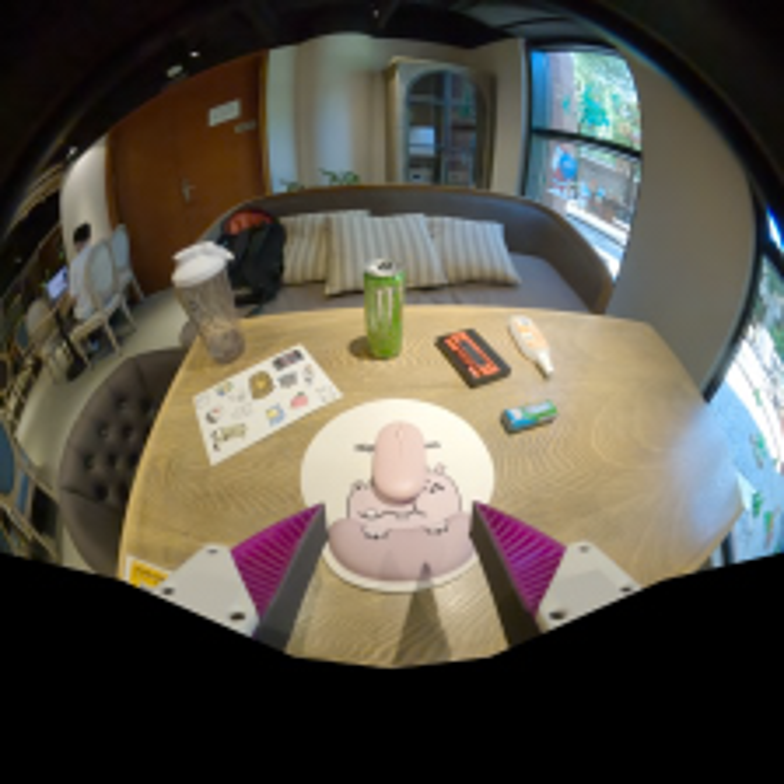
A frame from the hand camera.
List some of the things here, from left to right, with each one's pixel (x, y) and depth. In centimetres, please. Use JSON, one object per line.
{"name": "clear plastic shaker bottle", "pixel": [201, 285], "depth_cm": 37.1}
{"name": "white sticker sheet", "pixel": [257, 404], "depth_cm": 42.8}
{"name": "black backpack", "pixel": [257, 239], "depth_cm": 114.6}
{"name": "striped pillow", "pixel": [306, 257], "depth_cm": 117.2}
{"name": "green drink can", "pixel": [383, 281], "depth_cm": 39.5}
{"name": "pink computer mouse", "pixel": [400, 453], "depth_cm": 36.5}
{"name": "striped pillow", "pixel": [404, 239], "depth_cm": 113.3}
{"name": "round mouse pad", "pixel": [418, 547], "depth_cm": 27.5}
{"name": "striped pillow", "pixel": [470, 250], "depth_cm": 112.3}
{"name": "small blue green battery", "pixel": [526, 418], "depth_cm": 38.4}
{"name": "white glue bottle", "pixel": [526, 337], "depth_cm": 50.5}

